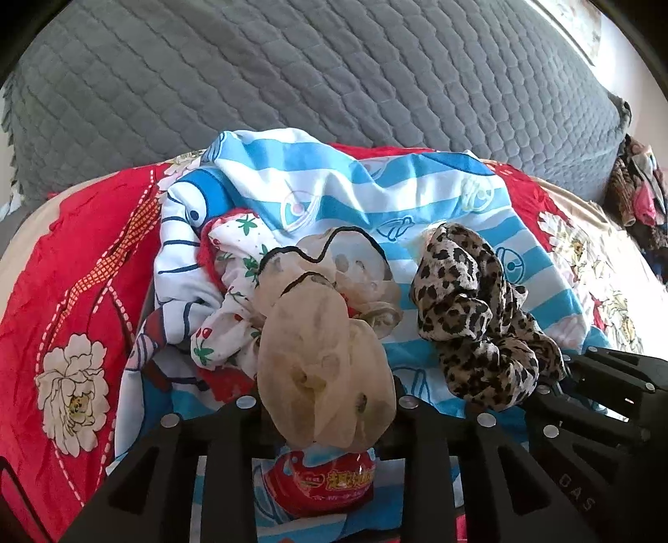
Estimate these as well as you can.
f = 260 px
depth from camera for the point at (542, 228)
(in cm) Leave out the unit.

24.9

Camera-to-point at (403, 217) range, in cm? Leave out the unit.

18.7

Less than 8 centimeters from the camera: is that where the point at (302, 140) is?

No.

